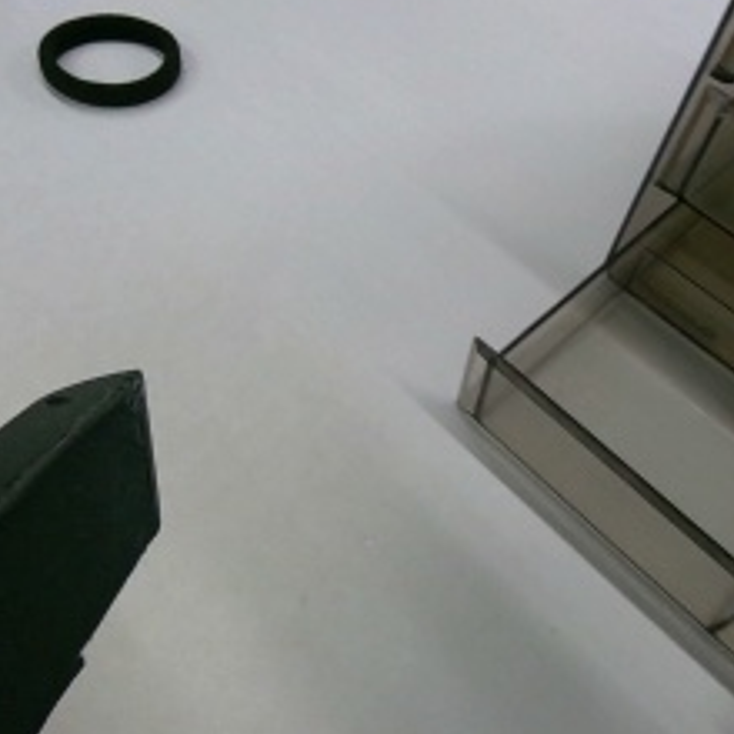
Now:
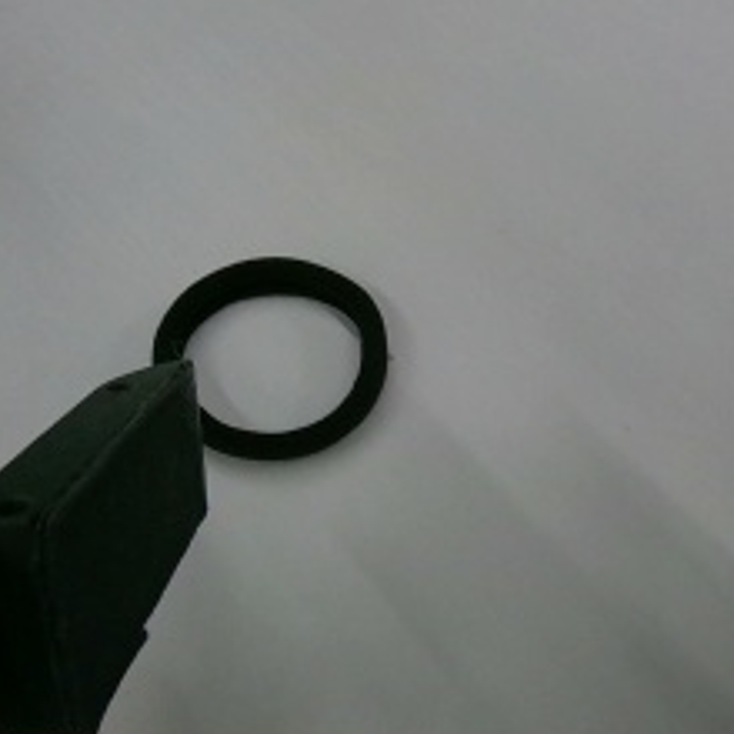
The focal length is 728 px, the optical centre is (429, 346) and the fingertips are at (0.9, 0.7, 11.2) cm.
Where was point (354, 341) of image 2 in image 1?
[159, 55]
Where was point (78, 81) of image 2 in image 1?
out of view
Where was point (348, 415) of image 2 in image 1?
[152, 88]
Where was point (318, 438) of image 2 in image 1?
[130, 93]
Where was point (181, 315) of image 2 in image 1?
[54, 44]
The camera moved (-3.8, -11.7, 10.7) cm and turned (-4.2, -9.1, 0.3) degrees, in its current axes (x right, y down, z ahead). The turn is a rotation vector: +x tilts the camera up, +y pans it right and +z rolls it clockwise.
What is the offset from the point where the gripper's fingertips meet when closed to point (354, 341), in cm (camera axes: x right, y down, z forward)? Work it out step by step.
Same point in image 1: (159, 55)
Lens distortion: small
Without the rotation = (159, 55) rotated by (4.2, 9.1, -0.3) degrees = (276, 7)
Shift in y = 7 − 341 = -334 px
Pixels from centre = 7 − 346 = -339 px
Depth = (focal length × move down − pixels from centre × move ahead) ÷ shift = (728 × (-11.7) − (-339) × 10.7) ÷ (-334) = (-8517.6 − (-3627.3)) ÷ (-334) = -4890.3 ÷ (-334) = 14.6 cm
Right of the camera = (x − centre x) × depth ÷ focal length = (354 − 429) × 14.6 ÷ 728 = -1.5 cm
Down from the camera = (y − centre y) × depth ÷ focal length = (341 − 346) × 14.6 ÷ 728 = -0.1 cm
From the fingertips = (right, down, depth) − fingertips = (-1.5, -0.1, 14.6) − (0.9, 0.7, 11.2) = (-2.4, -0.8, 3.4) cm
Would closing now pinch that exact spot? no
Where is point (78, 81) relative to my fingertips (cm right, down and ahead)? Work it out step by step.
Same point in image 1: out of view, so can't triangulate
Depth ≈ 19.2 cm
Right of the camera = (x − centre x) × depth ÷ focal length = (78 − 429) × 19.2 ÷ 728 = -9.3 cm
Down from the camera = (y − centre y) × depth ÷ focal length = (81 − 346) × 19.2 ÷ 728 = -7.0 cm
From the fingertips = (right, down, depth) − fingertips = (-9.3, -7.0, 19.2) − (0.9, 0.7, 11.2) = (-10.2, -7.7, 8.0) cm
Would closing now pinch that exact spot? no
